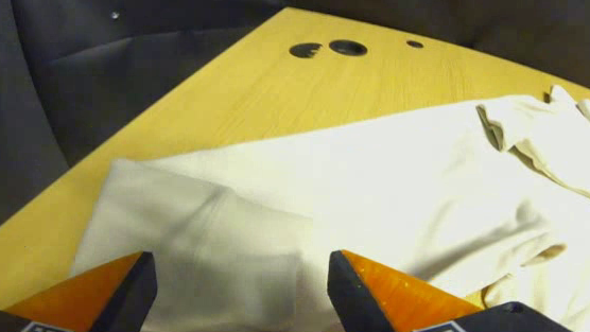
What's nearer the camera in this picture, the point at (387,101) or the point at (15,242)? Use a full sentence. Measured from the camera, the closer of the point at (387,101) and the point at (15,242) is the point at (15,242).
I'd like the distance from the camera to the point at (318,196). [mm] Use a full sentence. The depth of the point at (318,196) is 236 mm.
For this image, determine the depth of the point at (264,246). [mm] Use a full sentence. The estimated depth of the point at (264,246) from the camera is 190 mm.
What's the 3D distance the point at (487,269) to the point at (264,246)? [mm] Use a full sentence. The Euclidean distance from the point at (487,269) to the point at (264,246) measures 134 mm.
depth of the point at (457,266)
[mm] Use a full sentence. The estimated depth of the point at (457,266) from the camera is 173 mm.
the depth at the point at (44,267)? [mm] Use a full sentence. By my estimate, the point at (44,267) is 157 mm from the camera.
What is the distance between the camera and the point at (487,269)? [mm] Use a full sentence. The point at (487,269) sits 171 mm from the camera.
